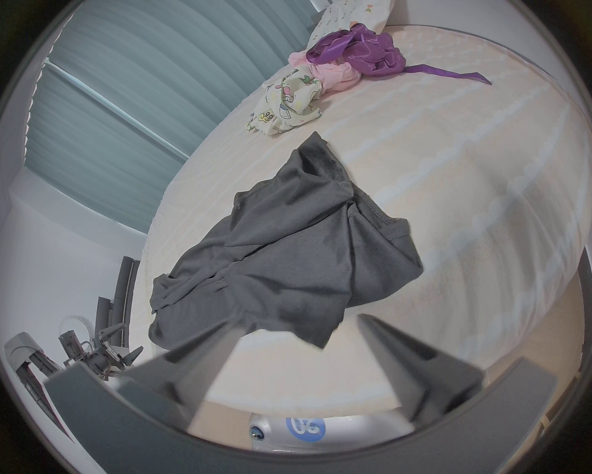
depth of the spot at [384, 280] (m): 0.11
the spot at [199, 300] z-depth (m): 0.24
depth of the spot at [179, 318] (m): 0.26
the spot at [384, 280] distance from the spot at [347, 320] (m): 0.05
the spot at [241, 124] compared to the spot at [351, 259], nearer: spot at [351, 259]
